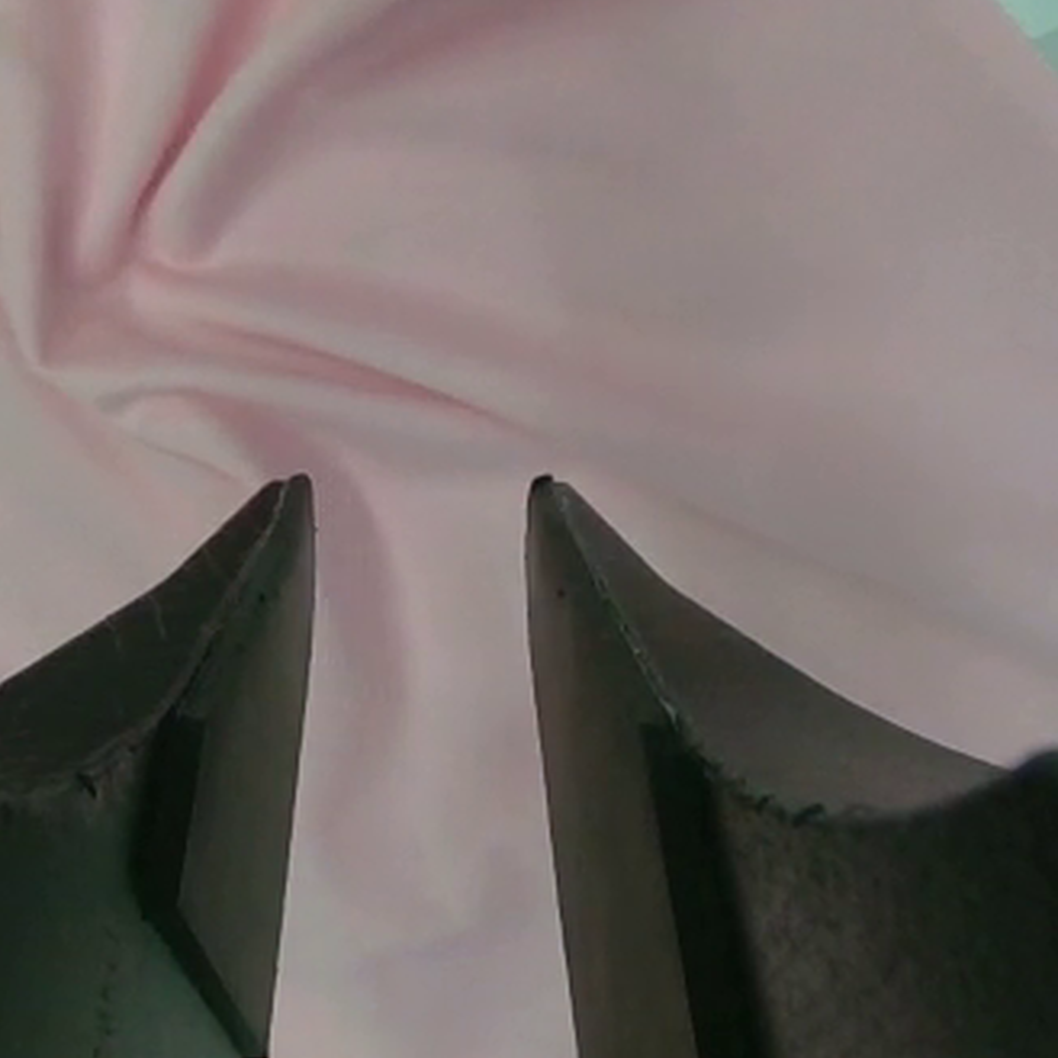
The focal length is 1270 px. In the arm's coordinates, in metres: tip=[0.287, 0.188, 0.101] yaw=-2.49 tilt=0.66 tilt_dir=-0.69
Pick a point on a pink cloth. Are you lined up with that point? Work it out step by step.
Pink cloth: pixel (27, 59)
Where the gripper would land if lowered straight down: (508, 340)
Gap right in the picture ≈ -0.093 m
Gap up in the picture ≈ 0.052 m
Picture right, in the arm's axes = (cos(yaw), sin(yaw)) = (cos(-2.49), sin(-2.49)) = (-0.795, -0.606)
Picture up, in the arm's axes = (-sin(yaw), cos(yaw)) = (0.606, -0.795)
Move = gap right × picture right + gap up × picture up = -0.093 × (-0.795, -0.606) + 0.052 × (0.606, -0.795) = (0.105, 0.015) m
Target = tip + move = (0.287, 0.188) + (0.105, 0.015) = (0.392, 0.203) m
Length of the move = √(0.105² + 0.015²) = 0.106 m
Lined up (within 0.02 m)? 0.106 ≥ 0.02, so no
